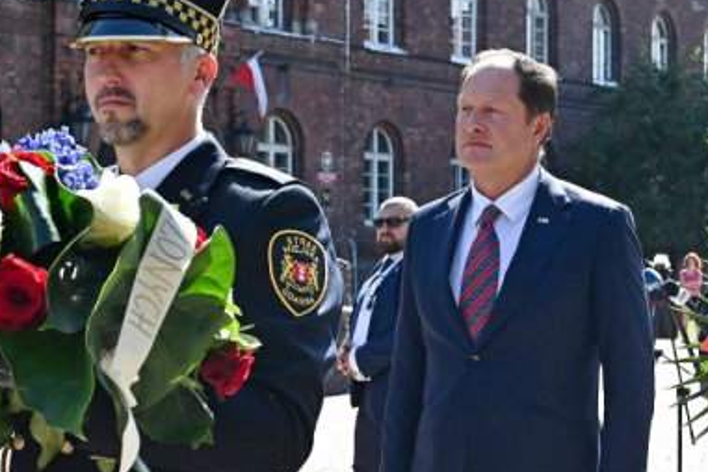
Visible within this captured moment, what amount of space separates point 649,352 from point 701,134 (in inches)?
1436

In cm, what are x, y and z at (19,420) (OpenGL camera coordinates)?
(-60, -33, -285)

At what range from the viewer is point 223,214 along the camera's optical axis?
3215 mm

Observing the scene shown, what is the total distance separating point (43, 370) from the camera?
2.48 metres

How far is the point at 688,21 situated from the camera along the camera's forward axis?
46156 mm

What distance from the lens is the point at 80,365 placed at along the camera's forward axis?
2486 mm

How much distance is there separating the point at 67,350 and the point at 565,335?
1.88 metres

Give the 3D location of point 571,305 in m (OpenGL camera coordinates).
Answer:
(0.57, -0.18, -4.09)

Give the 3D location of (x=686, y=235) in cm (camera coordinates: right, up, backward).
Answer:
(810, 3, -3795)

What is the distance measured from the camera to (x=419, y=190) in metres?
36.6

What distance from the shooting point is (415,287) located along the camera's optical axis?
14.5 feet

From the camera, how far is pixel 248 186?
3275mm

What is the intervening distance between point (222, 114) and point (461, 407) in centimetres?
2769

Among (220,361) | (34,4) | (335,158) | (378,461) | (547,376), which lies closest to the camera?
(220,361)

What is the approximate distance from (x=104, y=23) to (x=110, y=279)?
1032 millimetres

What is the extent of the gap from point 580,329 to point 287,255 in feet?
4.03

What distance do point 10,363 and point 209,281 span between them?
34cm

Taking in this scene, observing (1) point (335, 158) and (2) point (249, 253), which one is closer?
(2) point (249, 253)

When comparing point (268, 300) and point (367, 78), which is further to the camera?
point (367, 78)

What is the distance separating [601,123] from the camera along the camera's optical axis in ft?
132

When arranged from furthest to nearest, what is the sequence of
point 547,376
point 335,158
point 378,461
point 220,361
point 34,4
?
point 335,158, point 34,4, point 378,461, point 547,376, point 220,361

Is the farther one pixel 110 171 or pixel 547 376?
pixel 547 376

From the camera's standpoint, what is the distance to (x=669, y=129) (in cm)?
3910
